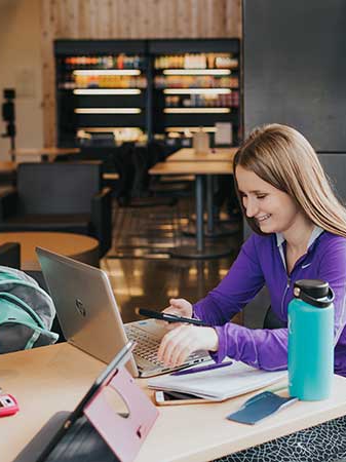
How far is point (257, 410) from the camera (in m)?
1.877
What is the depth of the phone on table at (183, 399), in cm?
194.3
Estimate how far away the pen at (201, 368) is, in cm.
213.9
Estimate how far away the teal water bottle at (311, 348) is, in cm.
190.8
